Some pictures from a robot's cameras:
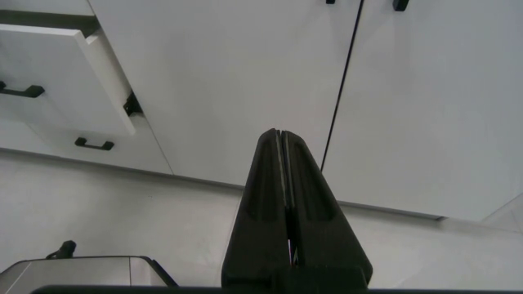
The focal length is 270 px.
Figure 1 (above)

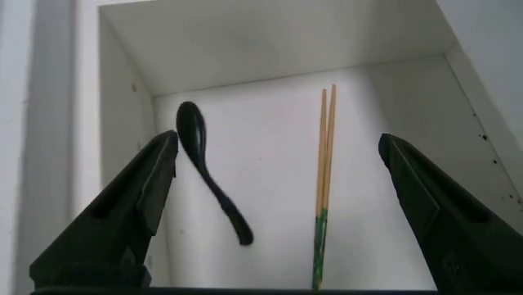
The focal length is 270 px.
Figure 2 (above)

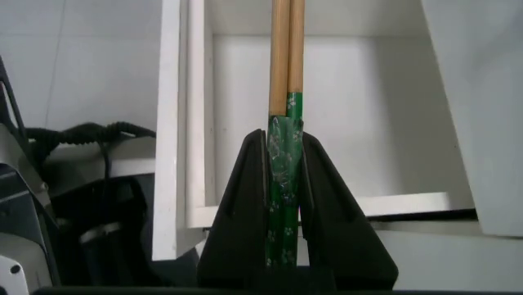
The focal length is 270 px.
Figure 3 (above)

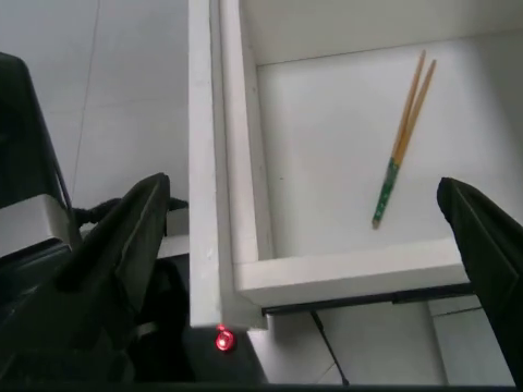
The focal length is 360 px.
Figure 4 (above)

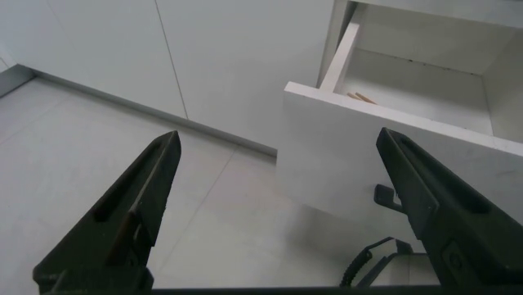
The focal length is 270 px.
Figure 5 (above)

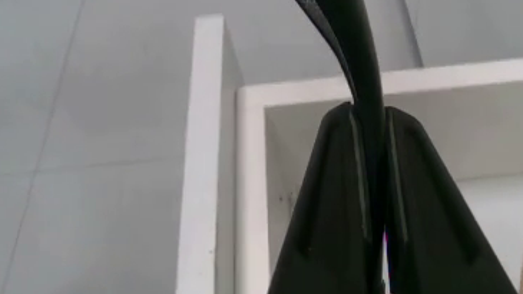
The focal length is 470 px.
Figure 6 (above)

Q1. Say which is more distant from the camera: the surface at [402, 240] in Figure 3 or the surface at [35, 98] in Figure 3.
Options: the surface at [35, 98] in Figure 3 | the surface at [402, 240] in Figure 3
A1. the surface at [35, 98] in Figure 3

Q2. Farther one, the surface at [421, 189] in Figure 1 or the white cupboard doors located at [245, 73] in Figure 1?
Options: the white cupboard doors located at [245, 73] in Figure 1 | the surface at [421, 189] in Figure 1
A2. the surface at [421, 189] in Figure 1

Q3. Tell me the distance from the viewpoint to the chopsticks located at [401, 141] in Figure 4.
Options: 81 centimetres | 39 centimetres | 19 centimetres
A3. 39 centimetres

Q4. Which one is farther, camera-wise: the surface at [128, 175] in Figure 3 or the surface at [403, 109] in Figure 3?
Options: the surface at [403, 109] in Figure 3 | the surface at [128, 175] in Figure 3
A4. the surface at [128, 175] in Figure 3

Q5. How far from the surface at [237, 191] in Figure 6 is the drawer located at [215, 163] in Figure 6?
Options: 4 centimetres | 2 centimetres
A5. 4 centimetres

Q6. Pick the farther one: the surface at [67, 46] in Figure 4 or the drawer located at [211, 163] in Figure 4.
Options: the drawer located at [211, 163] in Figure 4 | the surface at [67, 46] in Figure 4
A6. the surface at [67, 46] in Figure 4

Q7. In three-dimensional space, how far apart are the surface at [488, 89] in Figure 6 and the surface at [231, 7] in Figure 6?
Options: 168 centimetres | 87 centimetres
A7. 87 centimetres

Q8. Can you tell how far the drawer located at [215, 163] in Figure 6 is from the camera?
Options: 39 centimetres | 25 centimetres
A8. 25 centimetres

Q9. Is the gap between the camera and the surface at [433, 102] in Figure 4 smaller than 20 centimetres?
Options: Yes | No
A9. No

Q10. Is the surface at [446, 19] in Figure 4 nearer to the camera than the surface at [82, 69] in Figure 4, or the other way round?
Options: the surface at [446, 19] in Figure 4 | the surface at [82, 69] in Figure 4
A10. the surface at [446, 19] in Figure 4

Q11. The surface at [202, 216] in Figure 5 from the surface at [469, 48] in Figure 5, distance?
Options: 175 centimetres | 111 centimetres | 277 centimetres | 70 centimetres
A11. 70 centimetres

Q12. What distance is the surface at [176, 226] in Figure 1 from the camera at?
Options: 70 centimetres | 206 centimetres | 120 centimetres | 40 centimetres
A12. 70 centimetres

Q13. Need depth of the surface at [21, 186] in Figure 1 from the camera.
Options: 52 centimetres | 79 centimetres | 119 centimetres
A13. 79 centimetres

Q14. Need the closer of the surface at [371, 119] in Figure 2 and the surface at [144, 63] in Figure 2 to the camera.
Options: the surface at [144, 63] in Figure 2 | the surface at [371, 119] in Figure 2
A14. the surface at [144, 63] in Figure 2

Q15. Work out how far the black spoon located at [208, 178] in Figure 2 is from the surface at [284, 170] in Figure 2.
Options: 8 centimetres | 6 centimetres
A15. 8 centimetres

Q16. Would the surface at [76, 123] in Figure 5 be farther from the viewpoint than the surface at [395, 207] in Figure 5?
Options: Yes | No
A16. Yes

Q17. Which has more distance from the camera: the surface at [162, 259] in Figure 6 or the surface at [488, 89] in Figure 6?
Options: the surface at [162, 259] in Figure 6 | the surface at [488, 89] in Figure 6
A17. the surface at [162, 259] in Figure 6

